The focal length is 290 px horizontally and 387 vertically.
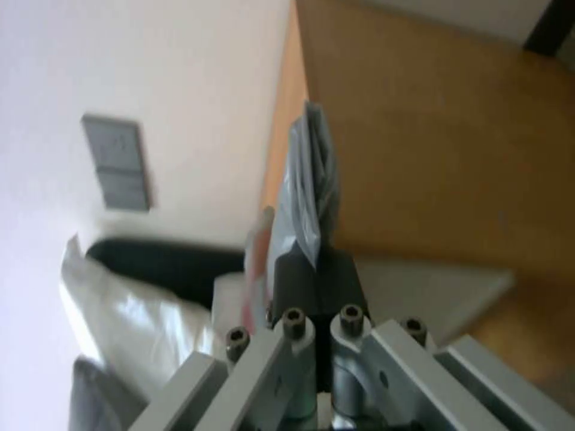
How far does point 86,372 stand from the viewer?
23.28 inches

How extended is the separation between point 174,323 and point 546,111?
701 millimetres

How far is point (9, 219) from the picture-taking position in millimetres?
629

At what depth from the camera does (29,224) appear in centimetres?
64.4

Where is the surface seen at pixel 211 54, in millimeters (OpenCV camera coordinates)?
(-123, -192, 461)

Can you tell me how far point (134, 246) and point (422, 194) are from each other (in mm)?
663

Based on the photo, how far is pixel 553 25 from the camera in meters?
0.467

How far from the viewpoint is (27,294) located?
793 mm

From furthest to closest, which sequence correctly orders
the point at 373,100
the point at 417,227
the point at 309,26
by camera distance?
the point at 309,26 → the point at 373,100 → the point at 417,227

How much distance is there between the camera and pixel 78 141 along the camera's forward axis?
20.94 inches

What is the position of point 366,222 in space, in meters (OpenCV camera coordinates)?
(0.055, 0.003, 0.206)

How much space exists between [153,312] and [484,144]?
0.641 metres

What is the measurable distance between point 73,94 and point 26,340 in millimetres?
817

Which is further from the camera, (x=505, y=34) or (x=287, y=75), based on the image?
(x=505, y=34)

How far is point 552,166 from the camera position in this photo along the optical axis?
12.12 inches

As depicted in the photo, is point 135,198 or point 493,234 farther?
point 135,198

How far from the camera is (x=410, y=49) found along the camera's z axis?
37.6cm
